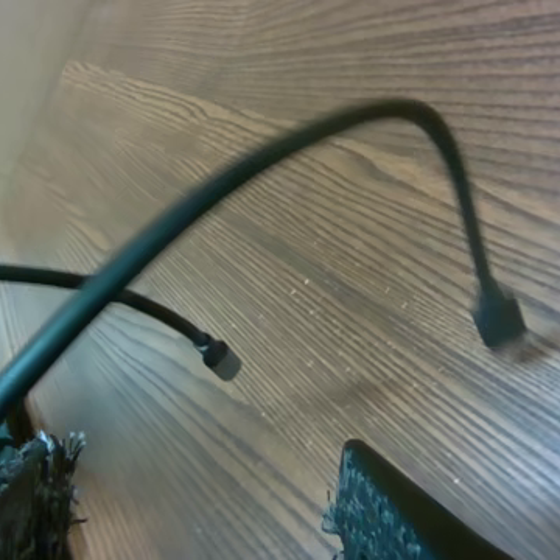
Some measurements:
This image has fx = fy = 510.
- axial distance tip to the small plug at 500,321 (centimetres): 11.0
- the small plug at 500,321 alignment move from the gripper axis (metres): right: 0.119 and down: 0.031
